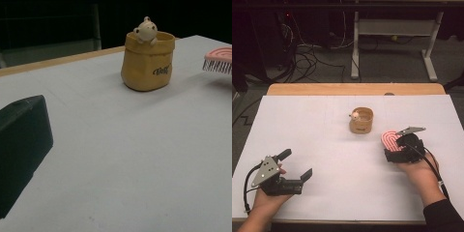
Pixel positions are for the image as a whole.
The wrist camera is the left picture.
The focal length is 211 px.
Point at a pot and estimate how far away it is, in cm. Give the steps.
Position in the image: (148, 60)
Edges: (143, 91), (153, 23)
Span in pixels = √((153 − 143)² + (91 − 23)²) = 69 px
Real span ≈ 9.8 cm
Distance from the camera = focal length × real span / span in pixels = 211 × 9.8 / 69 = 30.0 cm
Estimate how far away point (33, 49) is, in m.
1.545
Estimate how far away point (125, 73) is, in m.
0.331
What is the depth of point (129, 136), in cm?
23.8
